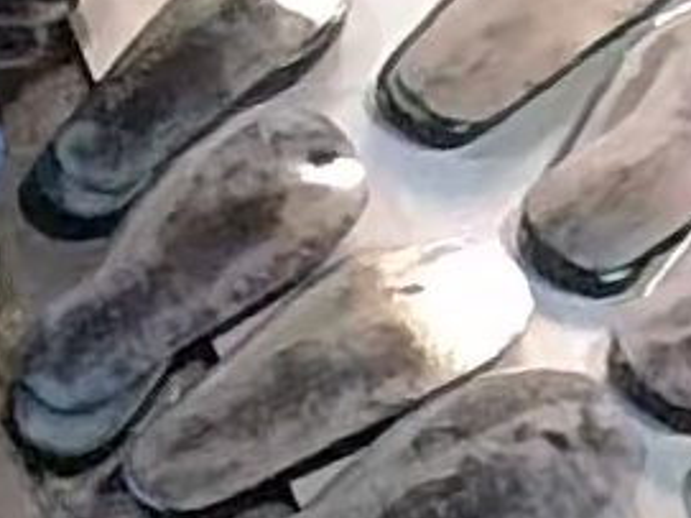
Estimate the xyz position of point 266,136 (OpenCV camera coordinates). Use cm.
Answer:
(-4.5, -7.0, 88.3)

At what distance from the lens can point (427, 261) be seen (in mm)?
836

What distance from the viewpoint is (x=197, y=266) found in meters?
0.834

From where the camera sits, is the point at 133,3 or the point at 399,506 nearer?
the point at 399,506

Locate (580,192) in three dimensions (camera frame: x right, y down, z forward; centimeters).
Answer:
(13.1, -3.7, 87.4)

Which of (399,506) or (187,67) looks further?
(187,67)

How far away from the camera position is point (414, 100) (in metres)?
0.921

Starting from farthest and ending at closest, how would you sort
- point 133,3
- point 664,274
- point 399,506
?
point 133,3 → point 664,274 → point 399,506

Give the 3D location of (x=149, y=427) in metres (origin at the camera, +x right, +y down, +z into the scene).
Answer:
(-0.099, 0.084, 0.780)

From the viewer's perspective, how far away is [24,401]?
2.614 ft

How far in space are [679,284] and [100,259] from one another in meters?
0.311

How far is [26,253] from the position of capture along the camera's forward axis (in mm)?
866

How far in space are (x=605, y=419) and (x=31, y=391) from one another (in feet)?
0.950

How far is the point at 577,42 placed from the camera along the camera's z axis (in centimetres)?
95.0

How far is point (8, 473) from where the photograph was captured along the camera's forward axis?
2.566 feet

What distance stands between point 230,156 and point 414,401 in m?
0.194

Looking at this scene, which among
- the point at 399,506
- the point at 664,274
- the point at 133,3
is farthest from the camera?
the point at 133,3

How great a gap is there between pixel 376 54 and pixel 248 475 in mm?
300

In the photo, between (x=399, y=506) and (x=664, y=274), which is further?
(x=664, y=274)

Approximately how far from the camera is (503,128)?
91.2 centimetres

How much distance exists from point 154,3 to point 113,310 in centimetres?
22.7

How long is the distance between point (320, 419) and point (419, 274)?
0.349 ft

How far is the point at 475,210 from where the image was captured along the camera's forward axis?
34.22 inches
